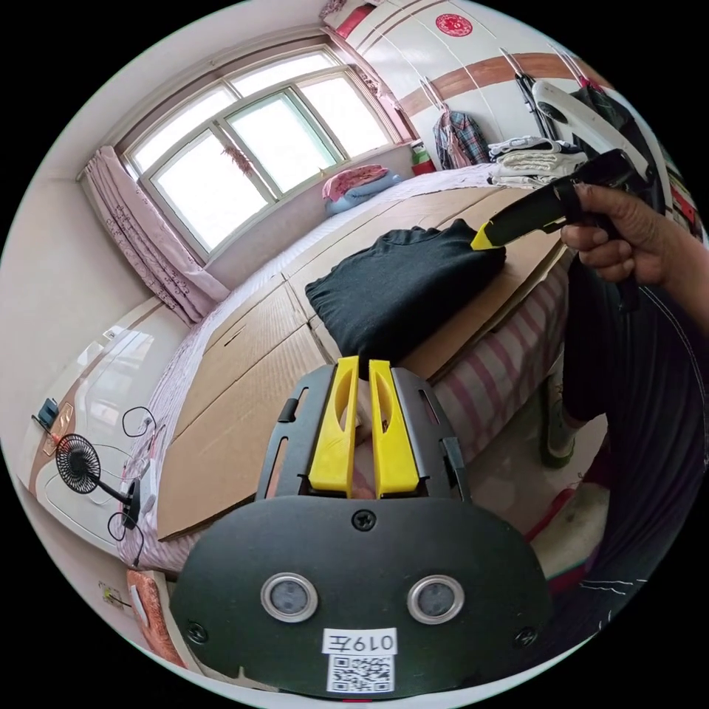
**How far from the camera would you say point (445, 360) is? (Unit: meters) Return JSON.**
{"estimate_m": 0.23}

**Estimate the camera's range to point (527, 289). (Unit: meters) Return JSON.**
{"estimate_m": 0.23}

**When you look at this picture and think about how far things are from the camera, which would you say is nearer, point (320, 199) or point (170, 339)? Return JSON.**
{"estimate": "point (170, 339)"}

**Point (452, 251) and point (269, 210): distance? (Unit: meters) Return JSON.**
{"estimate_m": 2.71}

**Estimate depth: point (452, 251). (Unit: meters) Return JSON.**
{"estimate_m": 0.27}

